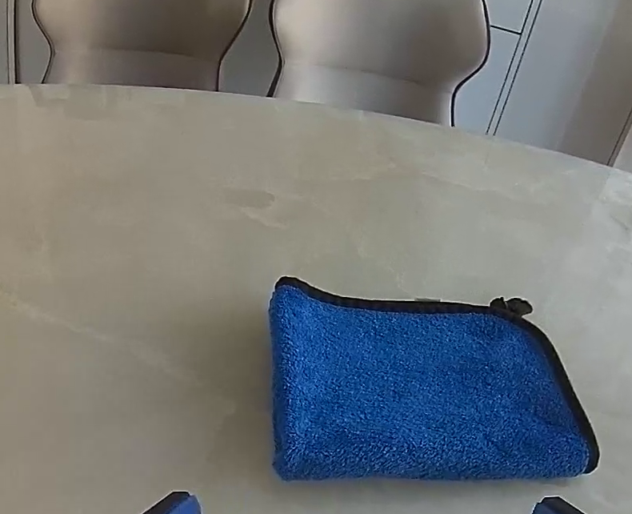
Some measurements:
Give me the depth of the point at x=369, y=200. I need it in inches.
~24.1 in

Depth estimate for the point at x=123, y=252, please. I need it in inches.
~19.4 in

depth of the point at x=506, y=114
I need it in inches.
~57.8 in

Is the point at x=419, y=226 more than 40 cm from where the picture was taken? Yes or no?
Yes

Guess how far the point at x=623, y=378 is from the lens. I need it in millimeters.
~464 mm

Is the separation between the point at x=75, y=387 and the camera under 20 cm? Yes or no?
No

